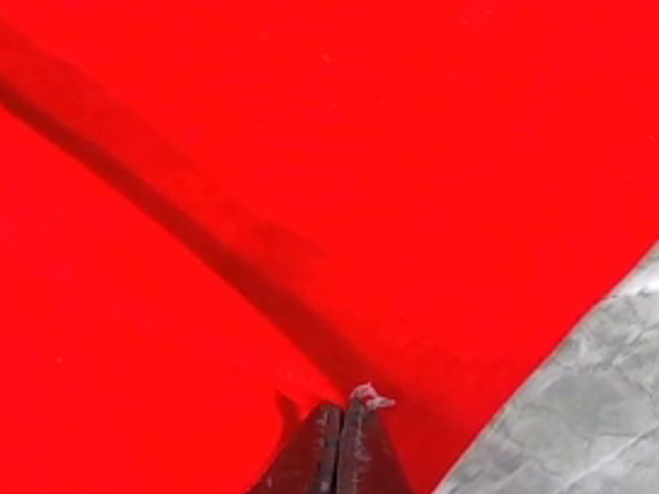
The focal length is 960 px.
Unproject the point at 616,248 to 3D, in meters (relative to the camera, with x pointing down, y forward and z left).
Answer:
(0.000, 0.164, -0.050)

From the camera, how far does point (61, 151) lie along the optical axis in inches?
6.48

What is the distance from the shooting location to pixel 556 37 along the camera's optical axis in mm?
156

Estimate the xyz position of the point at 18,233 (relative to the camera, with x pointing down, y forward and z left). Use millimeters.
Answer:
(-2, 166, 53)

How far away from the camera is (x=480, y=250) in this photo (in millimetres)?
164

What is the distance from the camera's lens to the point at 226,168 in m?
0.164

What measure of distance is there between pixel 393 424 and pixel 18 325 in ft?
0.226

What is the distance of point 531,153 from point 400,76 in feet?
0.083

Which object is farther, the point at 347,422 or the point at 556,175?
the point at 556,175

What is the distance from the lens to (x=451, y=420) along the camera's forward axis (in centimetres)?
17.1

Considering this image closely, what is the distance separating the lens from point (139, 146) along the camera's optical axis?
164 mm

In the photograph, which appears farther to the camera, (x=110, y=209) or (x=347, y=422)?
(x=110, y=209)

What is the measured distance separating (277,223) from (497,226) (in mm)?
38

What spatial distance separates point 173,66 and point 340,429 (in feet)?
0.223

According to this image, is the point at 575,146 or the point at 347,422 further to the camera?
the point at 575,146

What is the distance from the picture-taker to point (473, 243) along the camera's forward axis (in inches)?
6.46

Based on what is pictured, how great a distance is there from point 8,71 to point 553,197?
9.4cm

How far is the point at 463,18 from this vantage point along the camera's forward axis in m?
0.156

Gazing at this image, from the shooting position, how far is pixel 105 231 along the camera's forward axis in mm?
166

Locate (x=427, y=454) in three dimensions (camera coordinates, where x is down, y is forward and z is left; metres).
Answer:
(0.038, 0.173, -0.018)
